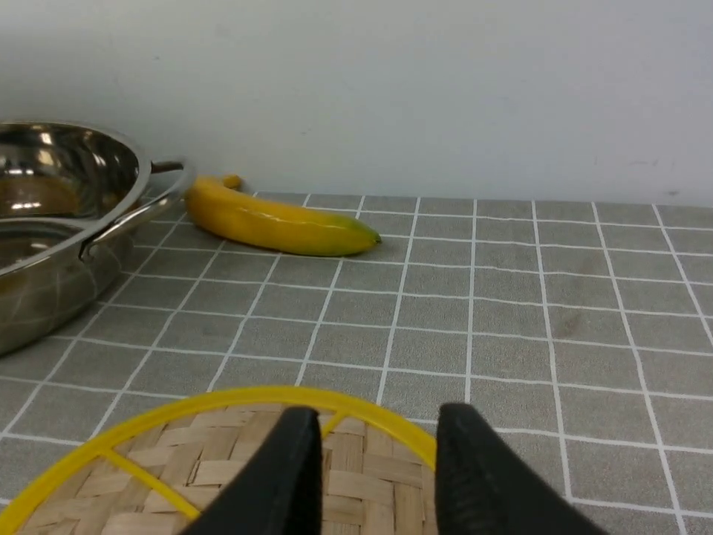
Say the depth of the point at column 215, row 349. 41.0 centimetres.
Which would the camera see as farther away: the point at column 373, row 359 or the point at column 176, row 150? The point at column 176, row 150.
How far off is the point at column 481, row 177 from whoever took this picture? 57.9 centimetres.
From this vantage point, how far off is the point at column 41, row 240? 52.8 centimetres.
